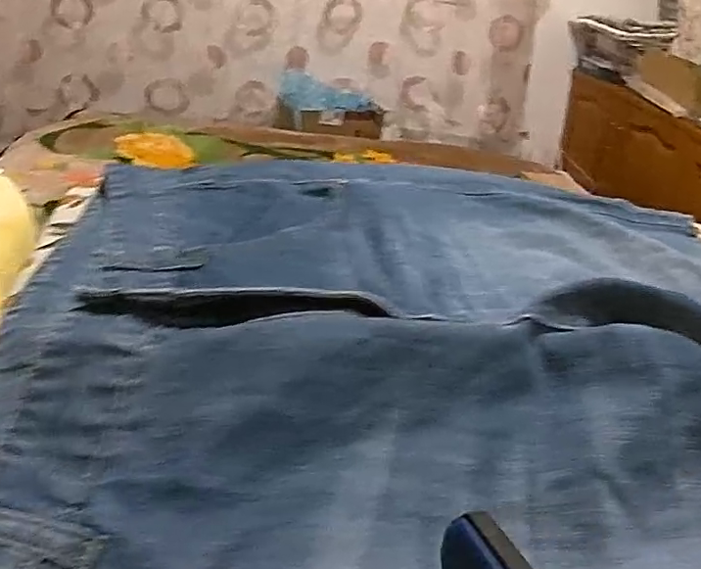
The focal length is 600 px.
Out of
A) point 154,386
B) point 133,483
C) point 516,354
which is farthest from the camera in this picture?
point 516,354

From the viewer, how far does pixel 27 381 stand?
0.20m

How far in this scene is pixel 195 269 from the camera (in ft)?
1.04

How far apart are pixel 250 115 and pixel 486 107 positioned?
86.4 centimetres

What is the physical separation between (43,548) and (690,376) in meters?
0.26

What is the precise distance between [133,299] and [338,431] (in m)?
0.10

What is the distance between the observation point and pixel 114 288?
0.968 ft

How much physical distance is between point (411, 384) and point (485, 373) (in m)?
0.03

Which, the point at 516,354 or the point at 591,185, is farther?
the point at 591,185

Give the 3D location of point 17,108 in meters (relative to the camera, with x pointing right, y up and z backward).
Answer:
(-1.120, 0.655, -1.821)

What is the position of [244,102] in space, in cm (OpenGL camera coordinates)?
(-33.9, 62.9, -199.4)

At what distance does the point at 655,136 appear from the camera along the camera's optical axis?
172.2 cm

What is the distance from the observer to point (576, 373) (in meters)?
0.24

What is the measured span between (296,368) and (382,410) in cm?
3.6

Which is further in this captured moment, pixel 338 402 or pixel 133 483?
pixel 338 402

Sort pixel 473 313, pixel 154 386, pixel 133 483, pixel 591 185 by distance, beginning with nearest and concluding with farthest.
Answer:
pixel 133 483 < pixel 154 386 < pixel 473 313 < pixel 591 185

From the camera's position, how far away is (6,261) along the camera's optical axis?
62.9 cm

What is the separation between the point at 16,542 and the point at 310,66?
2.01 meters

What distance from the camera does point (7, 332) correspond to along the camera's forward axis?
24.9cm

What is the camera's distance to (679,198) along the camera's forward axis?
1612 millimetres

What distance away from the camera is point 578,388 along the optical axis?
24.0 cm

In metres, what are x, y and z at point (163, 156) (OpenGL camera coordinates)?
(-0.377, 0.273, -1.199)
